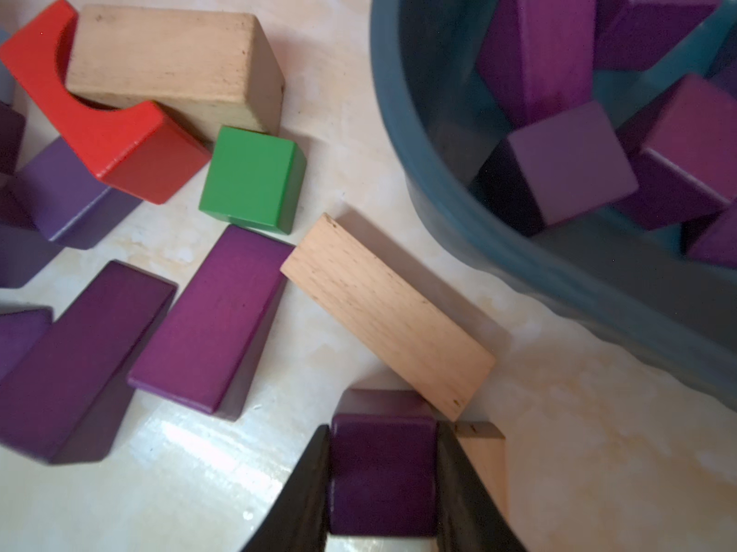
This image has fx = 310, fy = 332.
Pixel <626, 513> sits 4.3 inches from the camera.
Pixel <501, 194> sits 4.1 inches from the camera.
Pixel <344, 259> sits 4.2 inches from the camera.
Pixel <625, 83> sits 4.7 inches from the camera.
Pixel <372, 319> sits 4.1 inches from the camera.
